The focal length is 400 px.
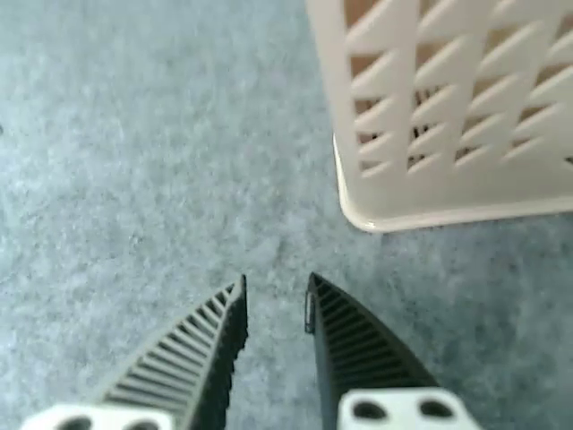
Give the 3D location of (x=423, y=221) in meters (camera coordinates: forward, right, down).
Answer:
(0.172, 0.059, 0.002)

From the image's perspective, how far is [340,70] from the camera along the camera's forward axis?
10.3cm

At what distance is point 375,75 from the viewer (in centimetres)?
10.3

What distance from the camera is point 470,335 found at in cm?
15.2

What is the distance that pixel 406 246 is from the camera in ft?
0.567

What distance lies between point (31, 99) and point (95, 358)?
20.0cm

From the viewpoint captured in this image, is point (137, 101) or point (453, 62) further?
point (137, 101)

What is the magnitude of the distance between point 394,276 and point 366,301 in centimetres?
1.6

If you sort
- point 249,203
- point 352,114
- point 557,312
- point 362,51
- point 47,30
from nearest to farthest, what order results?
point 362,51 → point 352,114 → point 557,312 → point 249,203 → point 47,30

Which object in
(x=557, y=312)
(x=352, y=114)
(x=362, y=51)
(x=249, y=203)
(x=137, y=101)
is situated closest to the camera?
(x=362, y=51)

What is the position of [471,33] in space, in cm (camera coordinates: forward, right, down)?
(9.1, 4.2, -4.1)

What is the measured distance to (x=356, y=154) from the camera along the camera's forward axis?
0.134 m

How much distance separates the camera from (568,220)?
16.2 centimetres

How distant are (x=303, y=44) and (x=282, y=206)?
0.359ft

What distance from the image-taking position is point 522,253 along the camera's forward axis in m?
0.160

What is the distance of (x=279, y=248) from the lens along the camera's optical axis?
0.612 feet

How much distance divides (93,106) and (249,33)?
0.112 m

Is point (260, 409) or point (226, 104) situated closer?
point (260, 409)

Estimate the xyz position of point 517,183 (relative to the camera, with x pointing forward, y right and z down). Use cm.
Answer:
(15.0, 8.6, -1.2)

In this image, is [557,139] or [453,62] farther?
[557,139]

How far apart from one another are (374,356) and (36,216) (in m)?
0.220

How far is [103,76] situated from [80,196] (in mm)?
96

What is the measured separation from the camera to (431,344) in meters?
0.154
